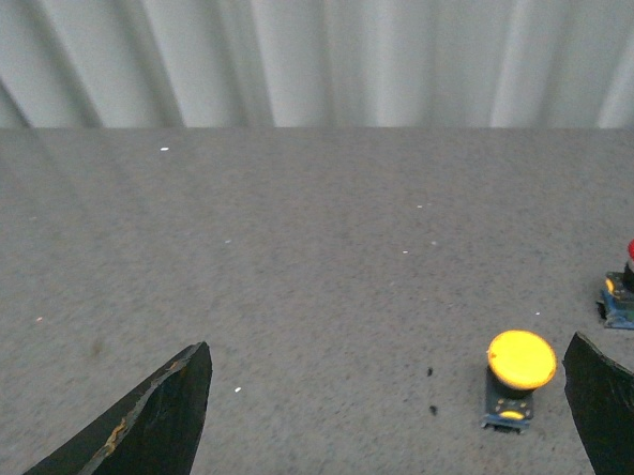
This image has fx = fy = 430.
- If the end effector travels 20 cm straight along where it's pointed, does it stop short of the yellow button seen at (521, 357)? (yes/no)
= no
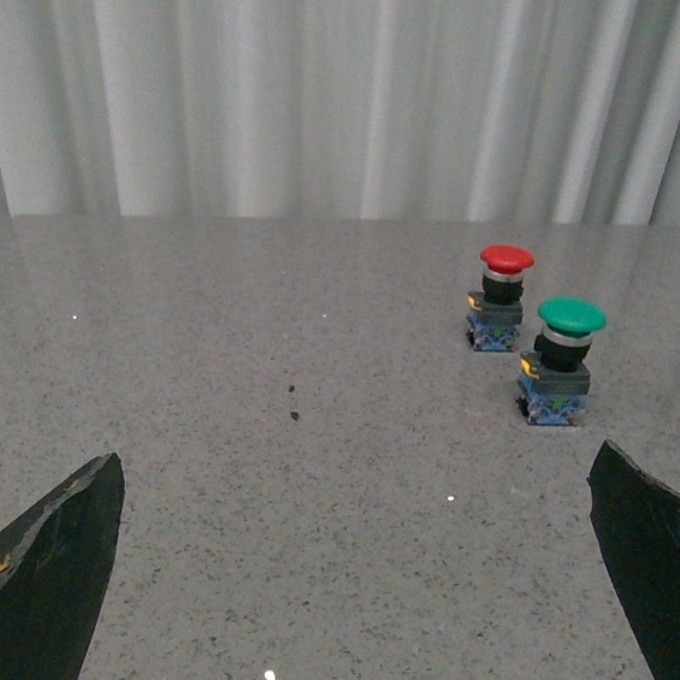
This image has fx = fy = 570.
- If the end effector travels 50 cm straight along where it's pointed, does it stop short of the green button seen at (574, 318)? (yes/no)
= no
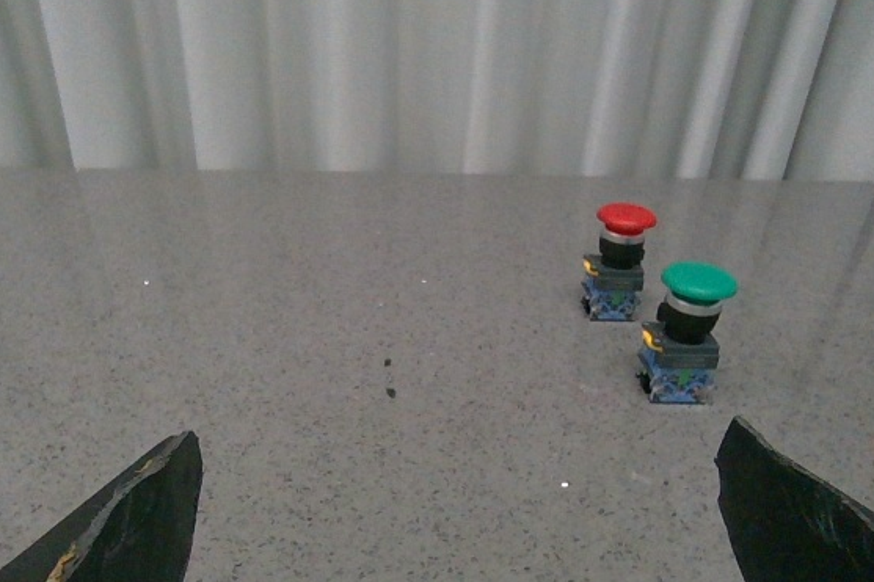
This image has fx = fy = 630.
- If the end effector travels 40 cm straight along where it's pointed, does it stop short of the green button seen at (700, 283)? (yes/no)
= no
